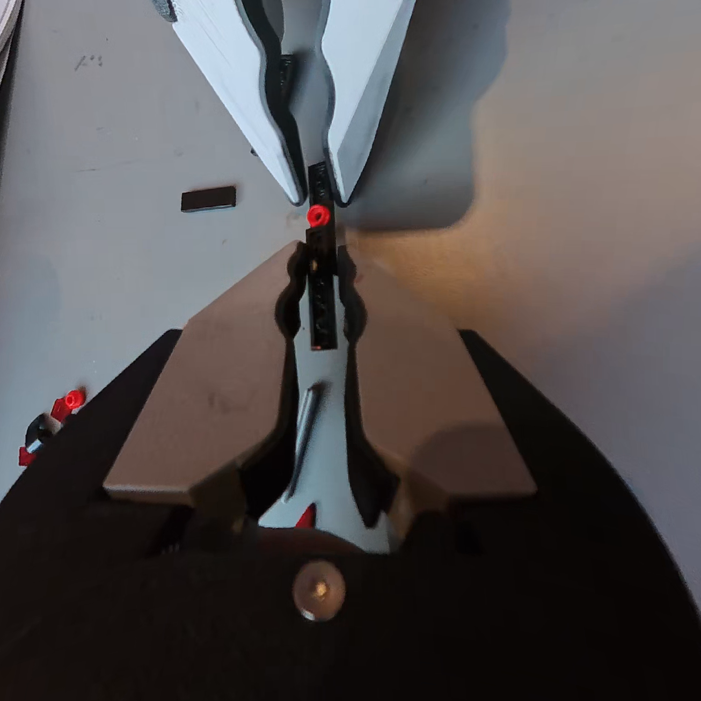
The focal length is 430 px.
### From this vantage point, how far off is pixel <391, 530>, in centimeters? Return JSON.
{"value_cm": 14.6}

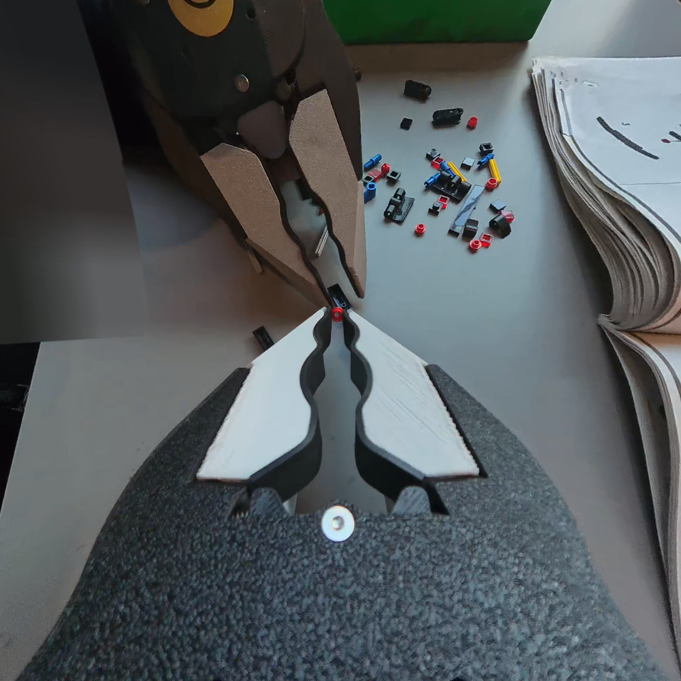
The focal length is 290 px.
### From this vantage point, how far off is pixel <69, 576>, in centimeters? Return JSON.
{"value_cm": 14.2}

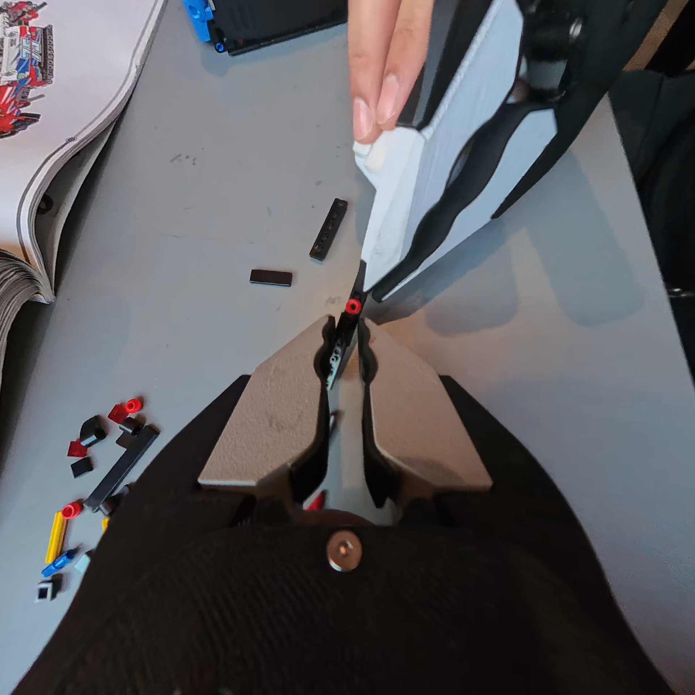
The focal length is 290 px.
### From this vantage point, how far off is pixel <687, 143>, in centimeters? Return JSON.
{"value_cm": 22.7}

